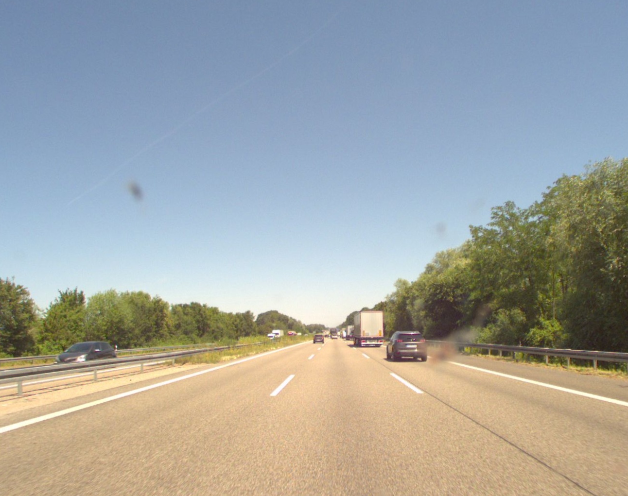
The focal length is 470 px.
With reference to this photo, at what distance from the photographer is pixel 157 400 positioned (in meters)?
10.9

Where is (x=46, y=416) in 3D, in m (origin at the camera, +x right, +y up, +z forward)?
(-5.17, -3.23, 8.83)

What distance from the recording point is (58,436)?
276 inches

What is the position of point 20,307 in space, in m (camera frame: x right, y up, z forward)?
(-27.16, -5.61, 44.08)

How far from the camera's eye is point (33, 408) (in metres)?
9.98

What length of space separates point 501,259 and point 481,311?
42.3ft

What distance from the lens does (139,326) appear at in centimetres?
7254

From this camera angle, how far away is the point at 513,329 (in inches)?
1453

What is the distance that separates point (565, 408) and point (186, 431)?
6931 millimetres

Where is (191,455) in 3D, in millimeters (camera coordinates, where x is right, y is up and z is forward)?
(-1552, -2592, 5644)

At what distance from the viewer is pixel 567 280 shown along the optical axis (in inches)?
983

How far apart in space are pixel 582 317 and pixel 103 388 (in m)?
21.6

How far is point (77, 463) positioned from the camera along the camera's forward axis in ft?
17.8

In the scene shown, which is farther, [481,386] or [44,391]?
[44,391]

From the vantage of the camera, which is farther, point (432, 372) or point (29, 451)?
point (432, 372)

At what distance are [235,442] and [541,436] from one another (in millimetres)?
4293

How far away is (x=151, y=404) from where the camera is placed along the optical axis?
10.2 m

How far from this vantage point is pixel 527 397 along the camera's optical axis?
10.0m

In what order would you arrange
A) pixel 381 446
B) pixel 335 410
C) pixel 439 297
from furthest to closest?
pixel 439 297, pixel 335 410, pixel 381 446

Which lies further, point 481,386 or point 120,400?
point 481,386

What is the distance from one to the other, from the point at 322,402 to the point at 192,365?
15.7 metres

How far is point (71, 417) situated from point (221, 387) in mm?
5139

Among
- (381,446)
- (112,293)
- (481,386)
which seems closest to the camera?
(381,446)
